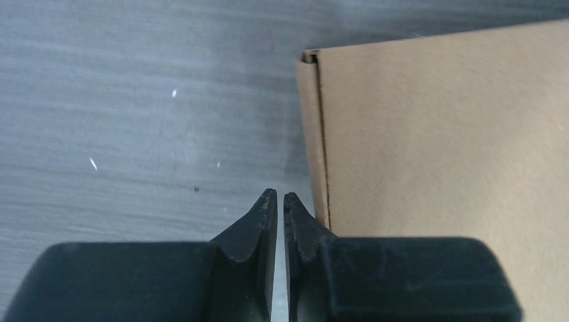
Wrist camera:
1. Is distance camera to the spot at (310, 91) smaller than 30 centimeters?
yes
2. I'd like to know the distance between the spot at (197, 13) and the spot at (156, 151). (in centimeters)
7.8 centimeters
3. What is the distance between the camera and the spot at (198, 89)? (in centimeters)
15.2 centimeters
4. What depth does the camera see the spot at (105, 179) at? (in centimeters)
17.5 centimeters
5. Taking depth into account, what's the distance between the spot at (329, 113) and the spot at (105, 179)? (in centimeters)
13.9 centimeters
